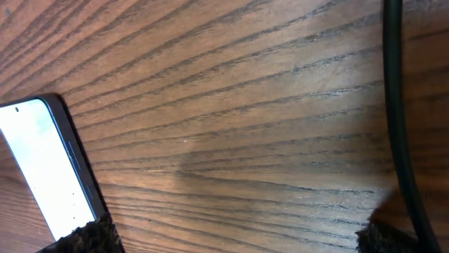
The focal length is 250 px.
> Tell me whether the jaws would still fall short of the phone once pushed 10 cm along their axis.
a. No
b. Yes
a
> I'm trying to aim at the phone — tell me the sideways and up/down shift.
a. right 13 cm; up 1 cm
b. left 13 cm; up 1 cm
b
